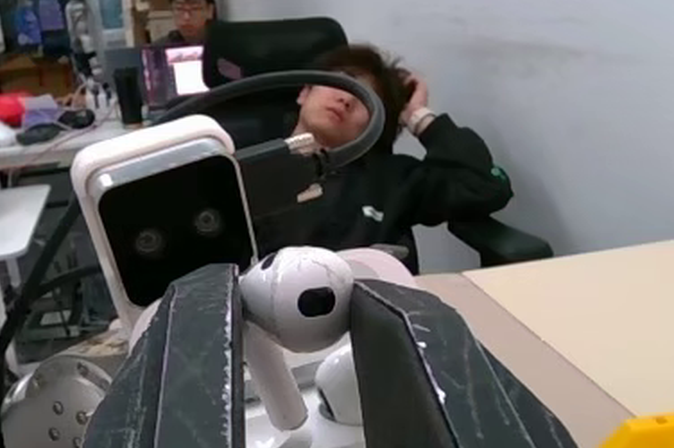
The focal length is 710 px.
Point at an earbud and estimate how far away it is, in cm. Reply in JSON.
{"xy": [296, 291], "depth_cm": 9.8}
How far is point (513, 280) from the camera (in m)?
0.75
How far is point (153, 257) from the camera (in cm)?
19.9
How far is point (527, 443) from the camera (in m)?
0.06
